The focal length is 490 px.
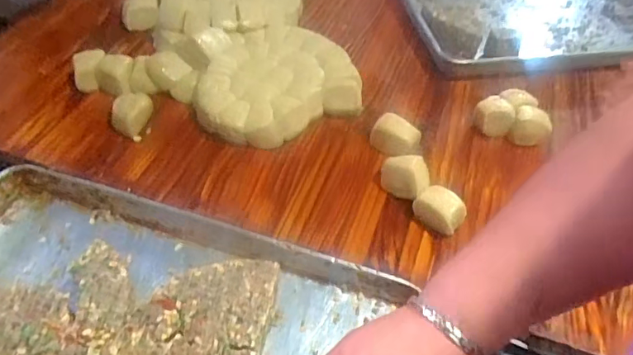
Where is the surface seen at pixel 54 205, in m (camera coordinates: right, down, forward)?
(-0.374, 0.040, 0.694)

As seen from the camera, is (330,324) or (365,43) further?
(365,43)

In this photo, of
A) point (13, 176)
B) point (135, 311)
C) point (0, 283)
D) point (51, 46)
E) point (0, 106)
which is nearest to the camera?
point (135, 311)

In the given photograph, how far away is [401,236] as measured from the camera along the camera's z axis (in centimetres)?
64.9

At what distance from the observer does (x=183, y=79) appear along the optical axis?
2.630 ft

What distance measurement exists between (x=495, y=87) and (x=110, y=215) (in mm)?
682

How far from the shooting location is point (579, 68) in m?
0.869

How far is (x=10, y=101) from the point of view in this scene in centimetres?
77.4

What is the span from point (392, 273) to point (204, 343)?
0.242 meters

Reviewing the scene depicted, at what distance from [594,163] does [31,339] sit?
1.829 feet

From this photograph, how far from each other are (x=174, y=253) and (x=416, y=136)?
0.384m

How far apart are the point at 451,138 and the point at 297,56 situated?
0.953ft

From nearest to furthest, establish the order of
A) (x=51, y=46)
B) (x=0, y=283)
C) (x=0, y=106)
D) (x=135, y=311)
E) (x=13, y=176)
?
(x=135, y=311)
(x=0, y=283)
(x=13, y=176)
(x=0, y=106)
(x=51, y=46)

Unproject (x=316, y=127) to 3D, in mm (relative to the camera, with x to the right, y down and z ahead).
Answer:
(-1, -76, 742)

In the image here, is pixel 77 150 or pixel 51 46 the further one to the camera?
pixel 51 46

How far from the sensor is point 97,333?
0.527 meters

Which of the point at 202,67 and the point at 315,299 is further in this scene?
the point at 202,67

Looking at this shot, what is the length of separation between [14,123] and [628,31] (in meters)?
1.165

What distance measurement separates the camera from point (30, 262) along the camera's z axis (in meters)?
0.636

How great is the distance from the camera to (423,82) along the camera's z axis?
2.856ft

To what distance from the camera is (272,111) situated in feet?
2.452

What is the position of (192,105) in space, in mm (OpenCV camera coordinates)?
(-197, -115, 775)

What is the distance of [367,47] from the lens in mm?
918
